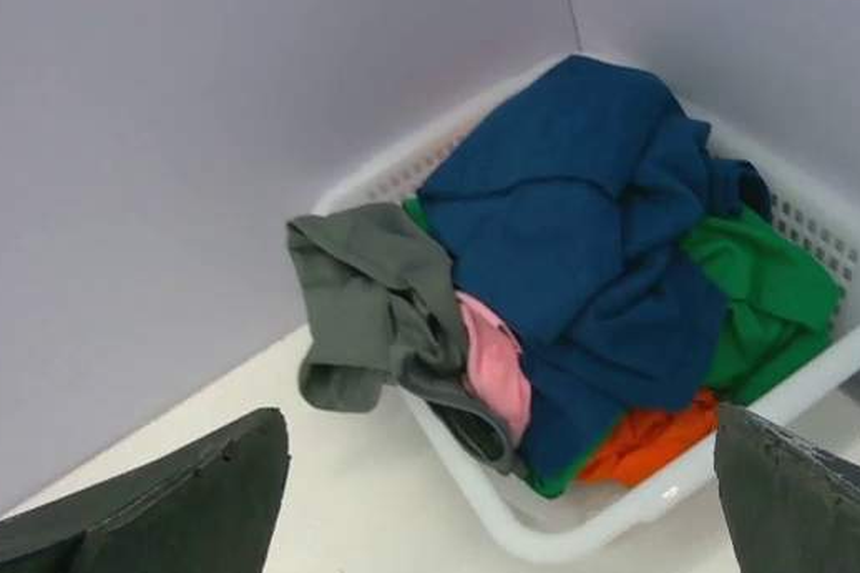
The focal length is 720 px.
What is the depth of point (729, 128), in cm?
46.7
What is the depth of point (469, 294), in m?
0.411
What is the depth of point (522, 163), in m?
0.432
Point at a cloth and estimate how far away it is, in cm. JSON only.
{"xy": [367, 263], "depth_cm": 45.1}
